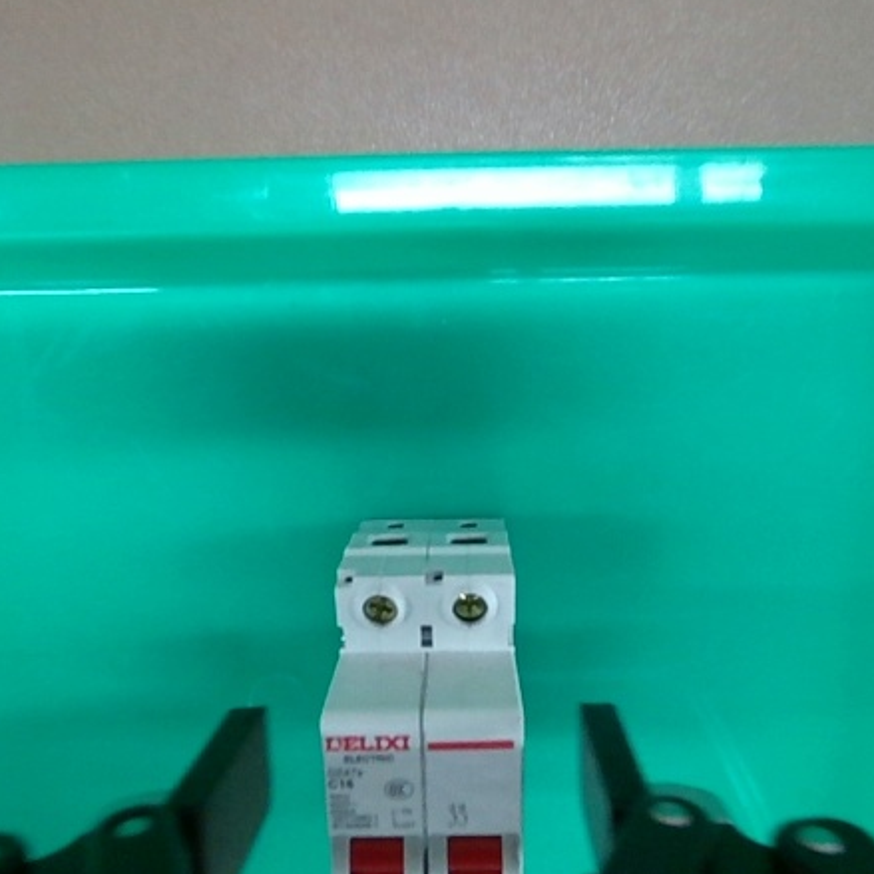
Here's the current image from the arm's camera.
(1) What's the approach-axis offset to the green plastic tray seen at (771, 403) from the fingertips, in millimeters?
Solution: 28 millimeters.
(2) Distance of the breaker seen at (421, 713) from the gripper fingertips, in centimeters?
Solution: 3.1 centimeters.
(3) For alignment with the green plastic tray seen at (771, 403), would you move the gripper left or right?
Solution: Right.
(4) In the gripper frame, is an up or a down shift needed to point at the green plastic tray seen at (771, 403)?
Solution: Up.
